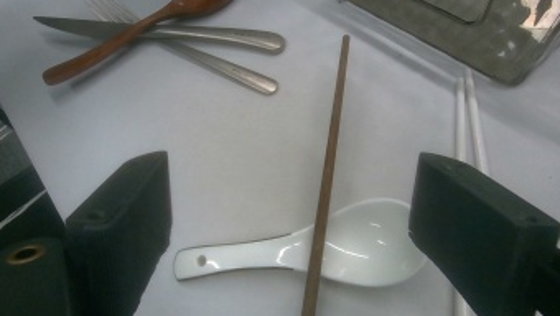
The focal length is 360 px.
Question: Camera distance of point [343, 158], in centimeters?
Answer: Close to 22.1 cm.

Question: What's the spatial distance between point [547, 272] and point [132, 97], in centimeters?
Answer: The distance is about 26.6 cm.

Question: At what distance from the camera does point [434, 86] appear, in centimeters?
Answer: Roughly 23.6 cm.

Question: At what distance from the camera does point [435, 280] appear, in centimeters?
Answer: Somewhere near 18.4 cm.

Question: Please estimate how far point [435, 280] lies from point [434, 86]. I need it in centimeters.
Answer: I get 12.1 cm.

